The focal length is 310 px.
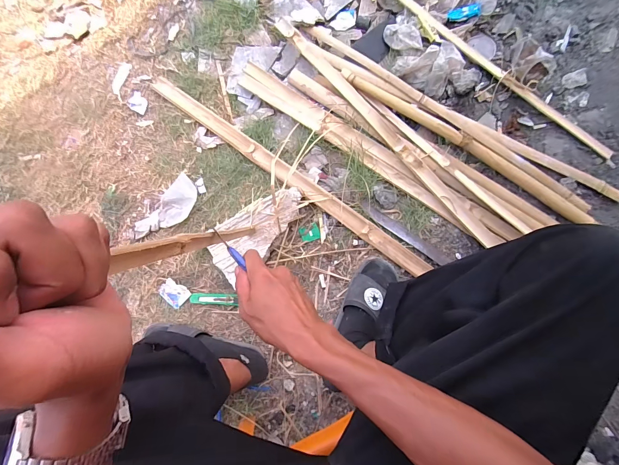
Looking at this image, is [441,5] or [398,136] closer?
[398,136]

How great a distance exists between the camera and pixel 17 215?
0.11 meters

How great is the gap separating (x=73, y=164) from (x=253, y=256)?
61.6cm

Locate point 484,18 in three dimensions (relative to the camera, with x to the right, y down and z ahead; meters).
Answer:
(0.431, -0.528, 0.765)

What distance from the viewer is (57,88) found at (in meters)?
0.76

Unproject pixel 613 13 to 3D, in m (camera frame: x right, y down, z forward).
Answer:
(0.774, -0.558, 0.791)

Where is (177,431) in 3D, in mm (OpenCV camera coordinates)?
(-142, 213, 333)

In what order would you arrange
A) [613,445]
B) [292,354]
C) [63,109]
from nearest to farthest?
[292,354] < [613,445] < [63,109]

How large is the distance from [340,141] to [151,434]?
0.61 m

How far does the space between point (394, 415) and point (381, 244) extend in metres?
0.43

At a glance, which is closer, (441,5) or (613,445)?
(613,445)

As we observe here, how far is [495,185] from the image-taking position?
0.69m

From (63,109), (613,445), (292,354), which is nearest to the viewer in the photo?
(292,354)

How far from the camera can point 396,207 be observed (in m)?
0.69

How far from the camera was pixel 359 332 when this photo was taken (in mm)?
582

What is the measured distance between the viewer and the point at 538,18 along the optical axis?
778mm

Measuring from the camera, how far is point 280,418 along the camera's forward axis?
624mm

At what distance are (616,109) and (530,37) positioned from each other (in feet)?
0.86

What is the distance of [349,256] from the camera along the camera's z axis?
68.5 cm

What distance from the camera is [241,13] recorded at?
762mm

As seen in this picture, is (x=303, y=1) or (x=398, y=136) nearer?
(x=398, y=136)

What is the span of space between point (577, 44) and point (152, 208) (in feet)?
3.63

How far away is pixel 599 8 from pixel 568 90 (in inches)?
10.06
